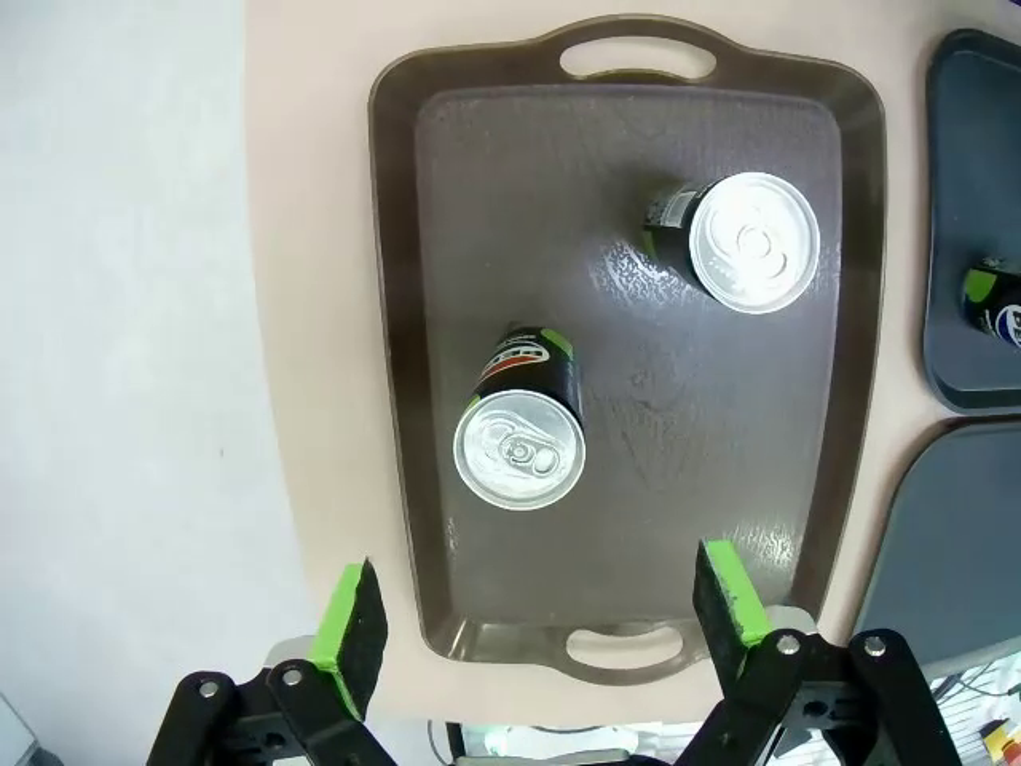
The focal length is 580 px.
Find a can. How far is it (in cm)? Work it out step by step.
Location: (519, 438)
Endpoints: (460, 418), (581, 418)
Size in pixels = 581 - 460 = 121 px
Actual size: about 4.7 cm
Depth = focal length * actual size / size in pixels = 580 * 4.7 / 121 = 22.5 cm
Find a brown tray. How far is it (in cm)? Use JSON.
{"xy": [516, 168], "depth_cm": 30.2}
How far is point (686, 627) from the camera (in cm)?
38.9
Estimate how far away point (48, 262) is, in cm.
117.3
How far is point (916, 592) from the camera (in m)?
0.376
